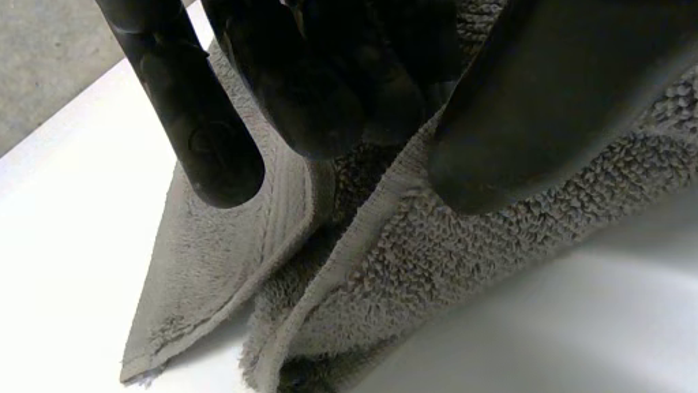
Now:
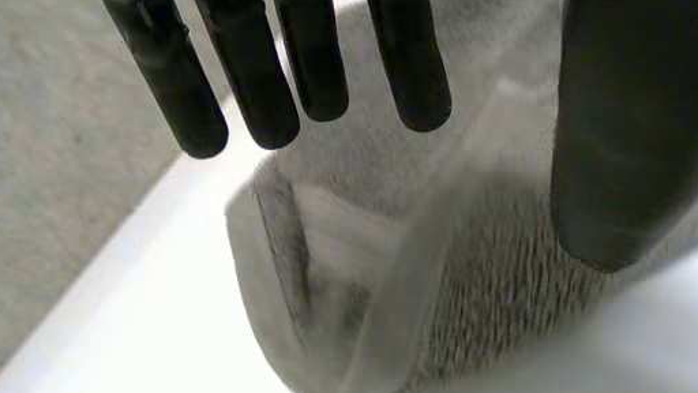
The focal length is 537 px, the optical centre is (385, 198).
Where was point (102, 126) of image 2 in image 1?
[7, 26]
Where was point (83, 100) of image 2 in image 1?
out of view
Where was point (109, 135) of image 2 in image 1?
[14, 39]
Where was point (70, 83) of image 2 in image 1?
out of view
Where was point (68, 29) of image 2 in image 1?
out of view
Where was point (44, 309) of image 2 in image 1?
out of view
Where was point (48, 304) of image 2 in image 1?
out of view
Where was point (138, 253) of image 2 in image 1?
[25, 179]
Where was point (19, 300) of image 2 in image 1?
out of view
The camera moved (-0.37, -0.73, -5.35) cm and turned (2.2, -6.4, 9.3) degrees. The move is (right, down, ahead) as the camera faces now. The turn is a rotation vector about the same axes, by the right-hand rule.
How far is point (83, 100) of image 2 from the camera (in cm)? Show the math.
Match in image 1: out of view, so can't triangulate
Depth ≈ 61.6 cm
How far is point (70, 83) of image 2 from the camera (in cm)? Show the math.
Match in image 1: out of view, so can't triangulate
Depth ≈ 60.6 cm
